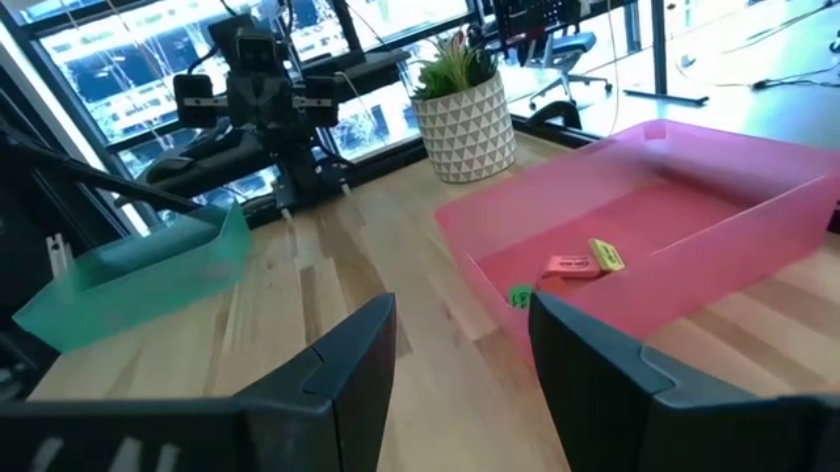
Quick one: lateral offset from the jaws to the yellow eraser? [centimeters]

Just about 14.2 cm right.

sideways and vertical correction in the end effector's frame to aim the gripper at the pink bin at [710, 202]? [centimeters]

The gripper should go 25.4 cm right and 5.4 cm down.

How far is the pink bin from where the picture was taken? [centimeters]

I'd estimate 39.8 cm.

